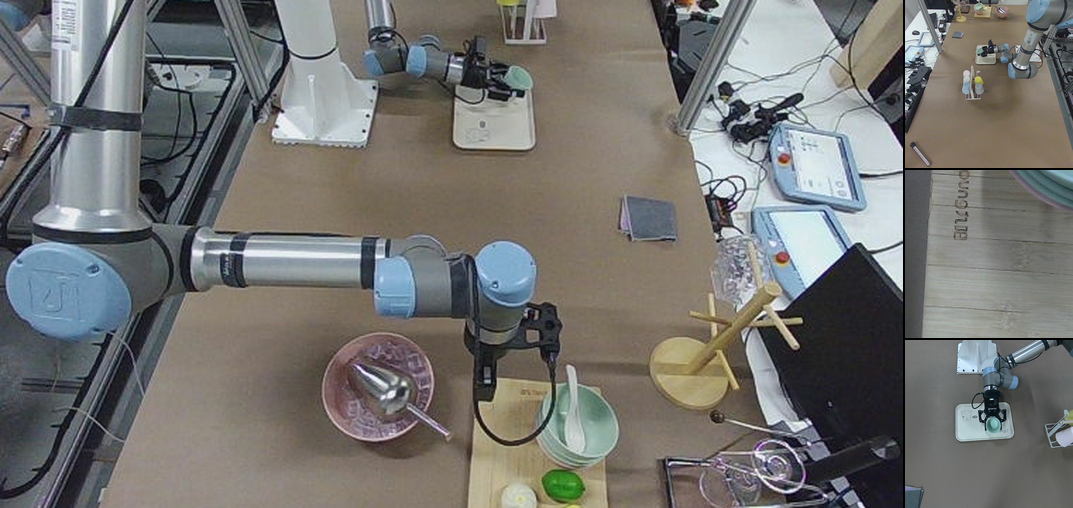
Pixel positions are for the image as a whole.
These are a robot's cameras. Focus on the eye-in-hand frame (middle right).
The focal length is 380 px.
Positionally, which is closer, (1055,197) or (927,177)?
(1055,197)

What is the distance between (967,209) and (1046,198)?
0.255ft

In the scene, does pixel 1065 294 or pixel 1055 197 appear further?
pixel 1065 294

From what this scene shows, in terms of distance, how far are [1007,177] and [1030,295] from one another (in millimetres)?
88

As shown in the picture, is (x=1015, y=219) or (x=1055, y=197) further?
(x=1015, y=219)

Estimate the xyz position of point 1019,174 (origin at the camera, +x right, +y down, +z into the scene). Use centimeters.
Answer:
(1.7, -4.4, 21.6)

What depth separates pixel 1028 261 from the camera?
287mm

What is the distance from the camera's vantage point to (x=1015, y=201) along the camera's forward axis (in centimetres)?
28.3

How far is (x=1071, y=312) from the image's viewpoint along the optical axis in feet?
0.957

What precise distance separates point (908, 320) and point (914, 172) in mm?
114

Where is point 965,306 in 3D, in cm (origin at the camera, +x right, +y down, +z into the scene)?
(-1.8, 3.9, 28.5)

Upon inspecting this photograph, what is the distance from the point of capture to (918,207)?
29.1 cm

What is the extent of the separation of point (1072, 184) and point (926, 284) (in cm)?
14.6

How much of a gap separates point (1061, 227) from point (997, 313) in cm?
7.9

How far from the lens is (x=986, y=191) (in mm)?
281

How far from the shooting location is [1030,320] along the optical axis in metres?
0.290

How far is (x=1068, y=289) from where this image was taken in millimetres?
290

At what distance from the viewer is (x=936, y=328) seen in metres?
0.285

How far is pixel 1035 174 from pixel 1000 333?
13.8 centimetres

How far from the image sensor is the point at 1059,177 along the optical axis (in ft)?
0.568

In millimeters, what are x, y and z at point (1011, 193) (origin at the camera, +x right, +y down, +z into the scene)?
(16, -44, 283)
